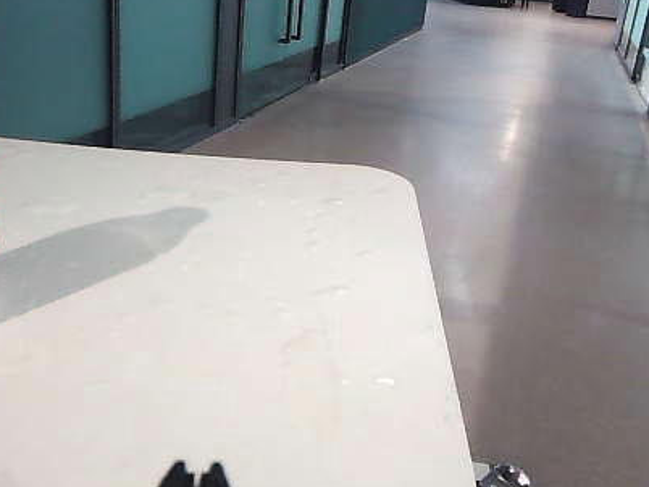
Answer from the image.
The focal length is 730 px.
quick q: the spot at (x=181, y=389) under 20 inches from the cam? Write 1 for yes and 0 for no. 1
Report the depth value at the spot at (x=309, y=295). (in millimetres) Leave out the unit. 426
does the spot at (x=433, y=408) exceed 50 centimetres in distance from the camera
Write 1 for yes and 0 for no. 0
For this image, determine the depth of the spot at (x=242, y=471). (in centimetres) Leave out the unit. 28
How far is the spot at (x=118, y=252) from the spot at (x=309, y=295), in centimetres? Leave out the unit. 13
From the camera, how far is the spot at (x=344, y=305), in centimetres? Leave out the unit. 42
